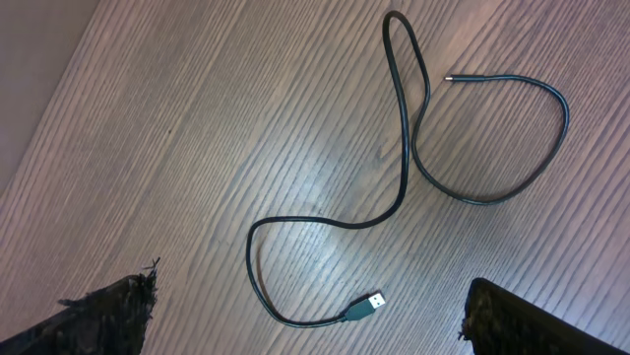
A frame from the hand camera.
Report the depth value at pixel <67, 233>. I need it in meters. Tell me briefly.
Looking through the camera, pixel <67, 233> is about 0.375 m away.
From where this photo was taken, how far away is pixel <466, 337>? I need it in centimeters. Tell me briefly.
Seen from the camera, pixel <466, 337> lies at a depth of 30.0 cm.
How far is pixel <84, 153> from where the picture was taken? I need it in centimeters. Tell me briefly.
Pixel <84, 153> has a depth from the camera of 37.4 cm.
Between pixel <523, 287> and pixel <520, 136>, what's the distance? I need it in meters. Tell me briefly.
The distance from pixel <523, 287> to pixel <520, 136> is 0.140 m.
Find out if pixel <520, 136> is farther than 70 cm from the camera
No
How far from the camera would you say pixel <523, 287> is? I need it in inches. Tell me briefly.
The z-distance from the camera to pixel <523, 287> is 11.5 in.
